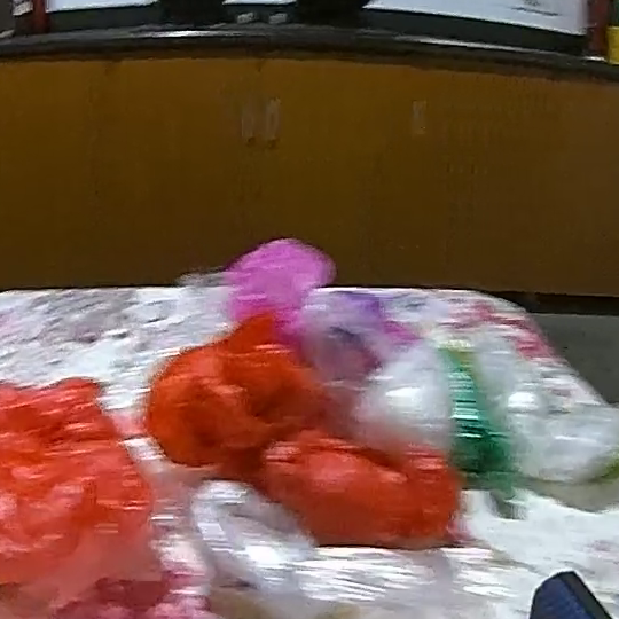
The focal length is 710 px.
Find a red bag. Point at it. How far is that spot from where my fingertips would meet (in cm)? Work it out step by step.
Where the fingertips would meet: at (241, 573), depth: about 13.1 cm
Red bag: at (351, 492), depth: about 33.3 cm
Ahead = object depth - fingertip depth = 33.3 - 13.1 = 20.2 cm
Right of the fingertips: about 5.2 cm
Down from the fingertips: about 1.4 cm
Total distance = sqrt(ahead^2 + right^2 + down^2) = sqrt(20.2^2 + 5.2^2 + 1.4^2) = 20.9 cm
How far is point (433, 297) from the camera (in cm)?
66.8
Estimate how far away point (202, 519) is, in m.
0.315
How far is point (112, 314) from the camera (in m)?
0.632
